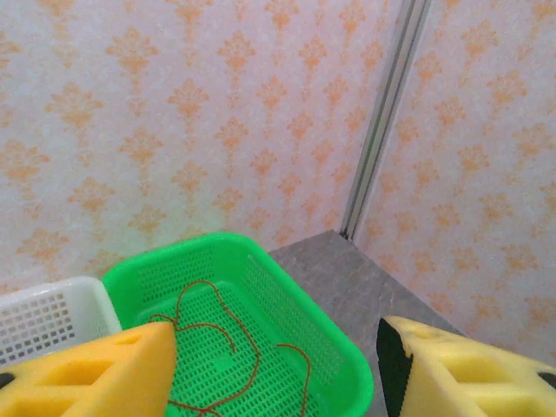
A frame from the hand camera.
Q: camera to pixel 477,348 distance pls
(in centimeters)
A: 7.1 centimeters
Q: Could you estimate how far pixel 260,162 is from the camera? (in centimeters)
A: 61.3 centimeters
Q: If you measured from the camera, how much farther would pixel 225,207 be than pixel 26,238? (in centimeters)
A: 17.6 centimeters
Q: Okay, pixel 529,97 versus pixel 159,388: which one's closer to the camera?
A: Pixel 159,388
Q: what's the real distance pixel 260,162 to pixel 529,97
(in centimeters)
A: 43.4 centimeters
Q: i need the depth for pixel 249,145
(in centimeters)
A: 58.1 centimeters
